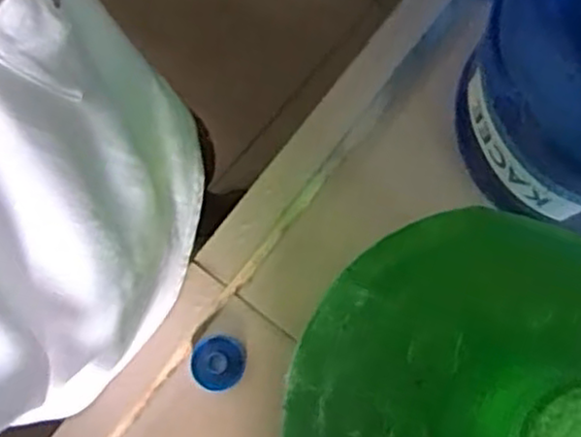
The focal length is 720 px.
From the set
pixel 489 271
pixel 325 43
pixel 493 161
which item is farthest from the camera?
pixel 325 43

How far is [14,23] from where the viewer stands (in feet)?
0.936

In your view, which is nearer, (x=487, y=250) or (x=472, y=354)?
(x=472, y=354)

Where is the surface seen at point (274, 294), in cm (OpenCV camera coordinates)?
(-1.8, 8.4, 79.6)

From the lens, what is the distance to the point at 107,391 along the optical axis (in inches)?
29.48

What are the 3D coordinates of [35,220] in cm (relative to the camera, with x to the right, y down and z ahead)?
(-12.2, 0.1, 35.5)

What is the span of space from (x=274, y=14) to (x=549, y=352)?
133.8 centimetres

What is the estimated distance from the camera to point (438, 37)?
0.842m

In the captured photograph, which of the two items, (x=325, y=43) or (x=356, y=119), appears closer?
(x=356, y=119)

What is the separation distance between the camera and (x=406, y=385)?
0.366m

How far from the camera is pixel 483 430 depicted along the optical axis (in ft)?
1.134

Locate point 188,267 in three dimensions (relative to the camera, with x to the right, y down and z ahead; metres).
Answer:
(-0.108, 0.052, 0.775)

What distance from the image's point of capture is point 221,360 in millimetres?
760

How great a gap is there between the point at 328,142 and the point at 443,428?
490 mm

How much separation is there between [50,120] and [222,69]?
1.275 metres

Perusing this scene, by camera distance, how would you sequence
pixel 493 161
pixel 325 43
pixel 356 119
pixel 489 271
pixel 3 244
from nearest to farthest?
pixel 3 244 → pixel 489 271 → pixel 493 161 → pixel 356 119 → pixel 325 43

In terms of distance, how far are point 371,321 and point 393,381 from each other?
0.037m

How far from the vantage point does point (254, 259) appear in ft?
2.569

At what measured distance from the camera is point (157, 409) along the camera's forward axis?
2.872ft

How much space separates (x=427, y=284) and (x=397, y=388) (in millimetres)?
62

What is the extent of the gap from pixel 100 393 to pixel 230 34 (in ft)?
3.386

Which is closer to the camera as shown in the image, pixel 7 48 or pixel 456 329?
pixel 7 48

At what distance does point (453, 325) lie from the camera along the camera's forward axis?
375 millimetres
